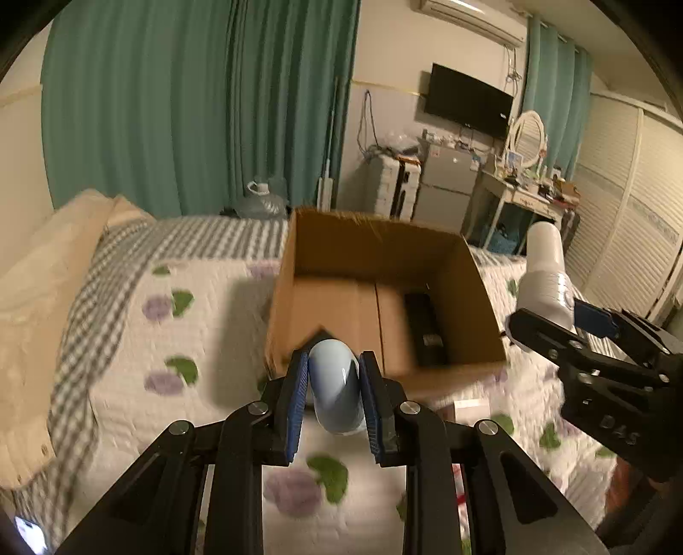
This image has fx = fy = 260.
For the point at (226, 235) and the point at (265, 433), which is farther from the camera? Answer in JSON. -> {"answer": "point at (226, 235)"}
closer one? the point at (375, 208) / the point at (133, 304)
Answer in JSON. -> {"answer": "point at (133, 304)"}
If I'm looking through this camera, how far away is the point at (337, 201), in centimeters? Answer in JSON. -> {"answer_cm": 209.4}
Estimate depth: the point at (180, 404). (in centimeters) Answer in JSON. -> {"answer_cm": 20.9}
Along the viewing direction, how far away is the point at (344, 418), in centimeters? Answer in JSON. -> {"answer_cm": 10.4}
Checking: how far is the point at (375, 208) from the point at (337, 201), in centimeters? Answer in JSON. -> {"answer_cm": 52.4}
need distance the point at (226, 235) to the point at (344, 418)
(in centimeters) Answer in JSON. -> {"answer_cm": 40.3}
